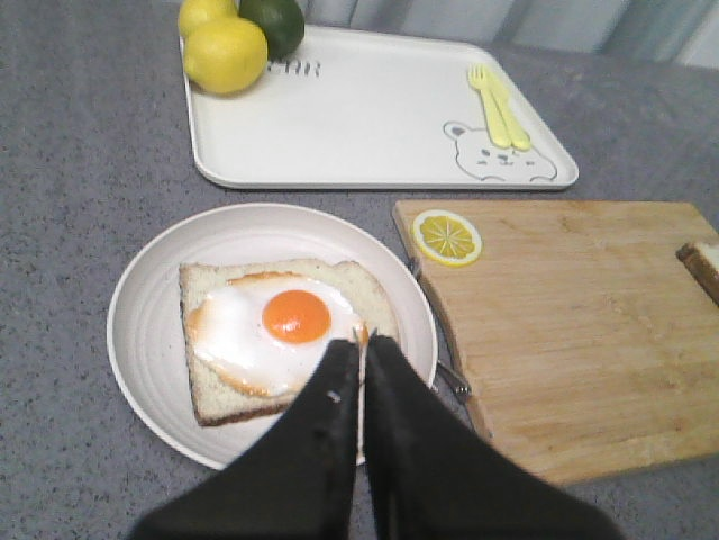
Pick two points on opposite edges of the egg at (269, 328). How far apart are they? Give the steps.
Real span: about 9.1 cm
Edges: (215, 371), (327, 284)
Span in the image = sqrt((327 - 215)^2 + (371 - 284)^2) = 142 px
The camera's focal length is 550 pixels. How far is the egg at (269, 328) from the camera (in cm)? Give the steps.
Depth = focal length * real span / span in the image = 550 * 9.1 / 142 = 35.2 cm
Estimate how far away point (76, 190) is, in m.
0.399
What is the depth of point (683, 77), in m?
0.825
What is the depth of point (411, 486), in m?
0.066
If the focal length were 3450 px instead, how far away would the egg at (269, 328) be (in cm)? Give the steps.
Depth = focal length * real span / span in the image = 3450 * 9.1 / 142 = 221.1 cm
